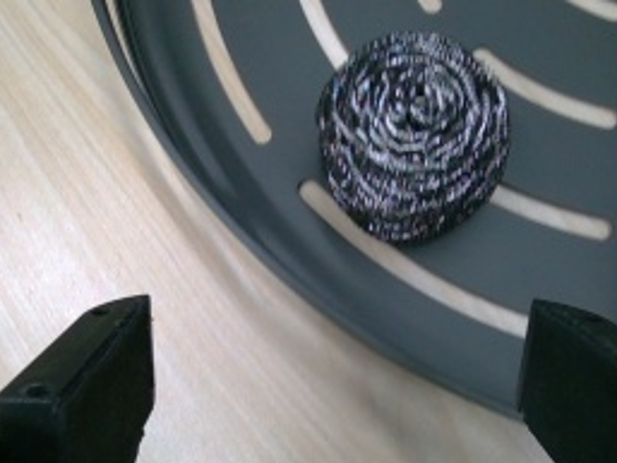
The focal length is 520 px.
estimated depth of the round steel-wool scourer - 15.1 cm
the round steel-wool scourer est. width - 5.9 cm
